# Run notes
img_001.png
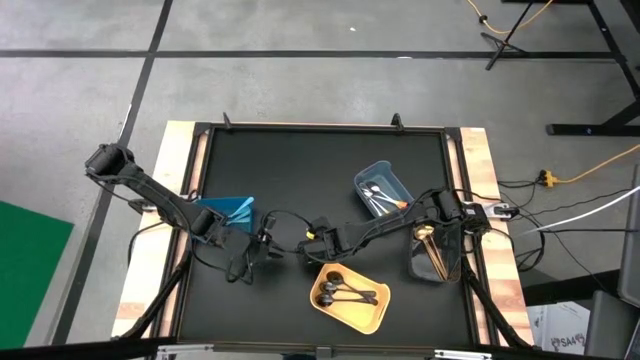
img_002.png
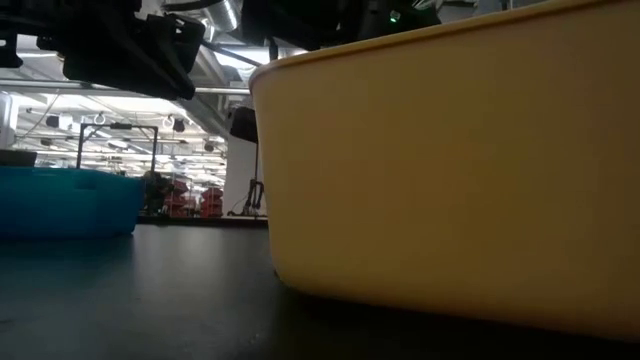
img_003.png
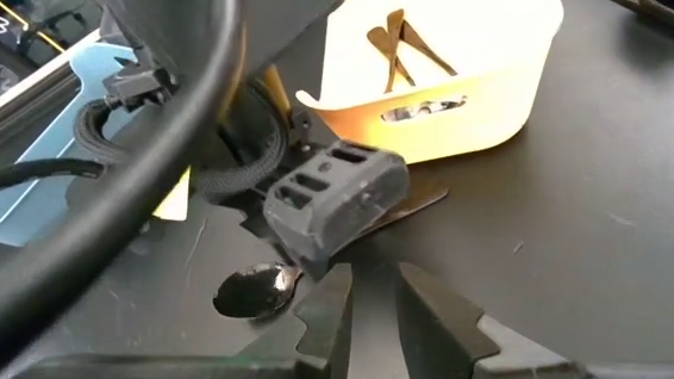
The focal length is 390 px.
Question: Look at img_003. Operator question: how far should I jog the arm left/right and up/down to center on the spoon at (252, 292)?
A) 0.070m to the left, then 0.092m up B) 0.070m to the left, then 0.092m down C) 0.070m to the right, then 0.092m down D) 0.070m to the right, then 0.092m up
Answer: B

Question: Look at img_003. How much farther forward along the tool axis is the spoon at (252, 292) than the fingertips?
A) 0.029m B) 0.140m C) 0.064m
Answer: B

